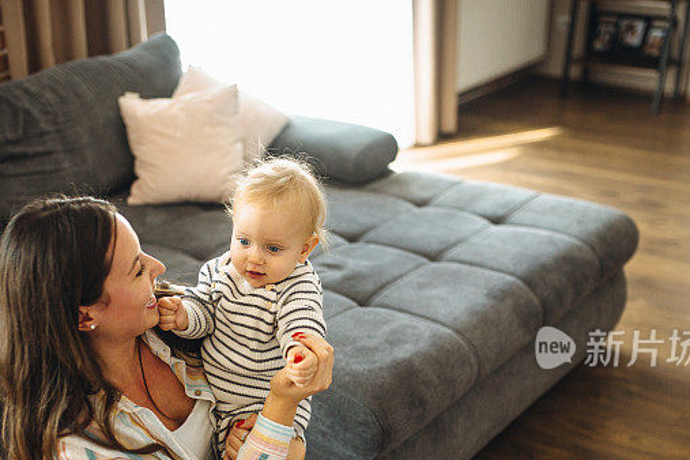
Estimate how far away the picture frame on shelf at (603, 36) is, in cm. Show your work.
Edges: (607, 15), (599, 52)
Real span ≈ 22.2 cm
Span in the image = √((607 - 599)² + (52 - 15)²) = 38 px
Focal length ≈ 920 px
Distance from the camera = focal length · real span / span in the image = 920 · 22.2 / 38 = 537.5 cm
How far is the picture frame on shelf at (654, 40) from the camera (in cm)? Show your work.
Edges: (663, 20), (651, 57)
Real span ≈ 21.9 cm
Span in the image = √((663 - 651)² + (57 - 20)²) = 39 px
Distance from the camera = focal length · real span / span in the image = 920 · 21.9 / 39 = 516.6 cm
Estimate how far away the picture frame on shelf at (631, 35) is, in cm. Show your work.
Edges: (632, 17), (632, 49)
Real span ≈ 18.4 cm
Span in the image = 49 - 17 = 32 px
Distance from the camera = focal length · real span / span in the image = 920 · 18.4 / 32 = 529.0 cm
